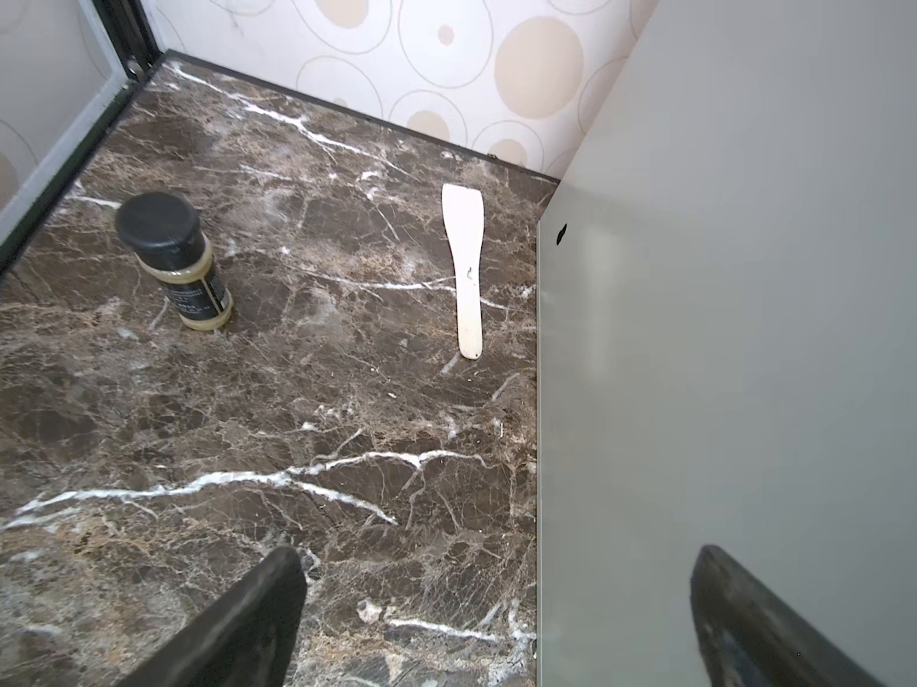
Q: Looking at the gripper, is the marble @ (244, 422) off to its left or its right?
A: left
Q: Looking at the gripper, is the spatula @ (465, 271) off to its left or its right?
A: left
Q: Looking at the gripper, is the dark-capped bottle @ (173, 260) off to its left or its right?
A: left
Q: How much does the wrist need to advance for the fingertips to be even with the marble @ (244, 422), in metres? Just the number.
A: 0.19
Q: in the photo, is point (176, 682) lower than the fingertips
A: Yes
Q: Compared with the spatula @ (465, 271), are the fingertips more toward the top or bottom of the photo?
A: Bottom
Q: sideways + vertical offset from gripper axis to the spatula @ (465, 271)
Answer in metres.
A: left: 0.03 and down: 0.03
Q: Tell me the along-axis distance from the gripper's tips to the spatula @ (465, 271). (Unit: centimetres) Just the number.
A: 35
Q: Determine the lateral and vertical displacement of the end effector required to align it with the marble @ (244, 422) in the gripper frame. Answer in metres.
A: left: 0.19 and down: 0.09
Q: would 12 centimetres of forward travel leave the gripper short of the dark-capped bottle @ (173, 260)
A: Yes
